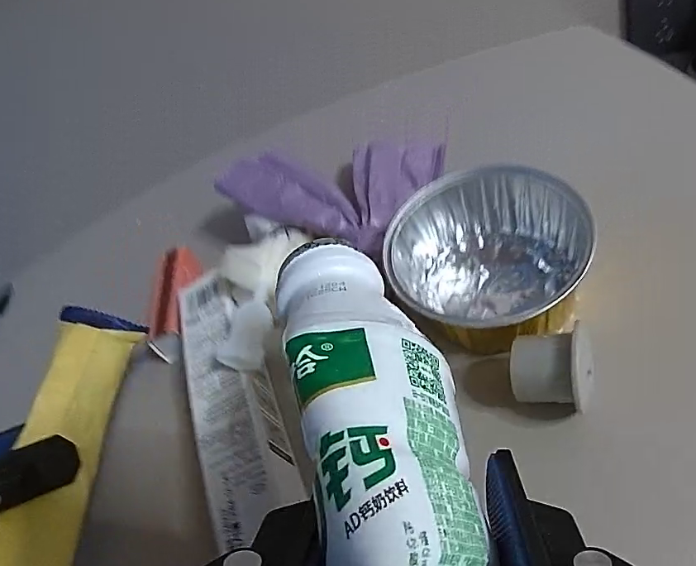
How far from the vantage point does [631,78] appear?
29.7cm

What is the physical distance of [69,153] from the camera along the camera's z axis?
0.352 metres

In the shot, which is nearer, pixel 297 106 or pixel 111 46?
pixel 111 46

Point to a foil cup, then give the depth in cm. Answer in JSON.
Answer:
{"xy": [490, 249], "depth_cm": 20.8}

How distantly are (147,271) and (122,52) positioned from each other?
0.162 metres

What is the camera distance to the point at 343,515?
3.26 inches

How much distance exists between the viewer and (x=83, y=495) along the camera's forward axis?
160 mm

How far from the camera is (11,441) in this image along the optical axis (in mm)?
165

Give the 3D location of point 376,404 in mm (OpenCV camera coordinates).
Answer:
(5, 23, 93)

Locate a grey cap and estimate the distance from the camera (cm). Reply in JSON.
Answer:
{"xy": [552, 369], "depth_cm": 15.2}

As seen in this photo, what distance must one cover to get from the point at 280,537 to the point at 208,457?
3.73 inches

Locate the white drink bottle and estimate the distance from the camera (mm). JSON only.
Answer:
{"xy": [395, 489], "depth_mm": 83}

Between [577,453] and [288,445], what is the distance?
103 millimetres

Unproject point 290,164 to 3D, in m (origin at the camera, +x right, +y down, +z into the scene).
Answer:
(-0.032, -0.064, 0.269)

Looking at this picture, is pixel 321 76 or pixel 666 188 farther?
pixel 321 76

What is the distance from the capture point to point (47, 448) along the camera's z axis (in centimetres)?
14.8

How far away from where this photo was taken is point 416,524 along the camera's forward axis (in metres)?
0.079

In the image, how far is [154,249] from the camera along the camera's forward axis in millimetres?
331

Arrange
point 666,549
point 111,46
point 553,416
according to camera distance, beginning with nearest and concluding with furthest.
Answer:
point 666,549
point 553,416
point 111,46

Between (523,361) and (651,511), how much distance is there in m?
0.068
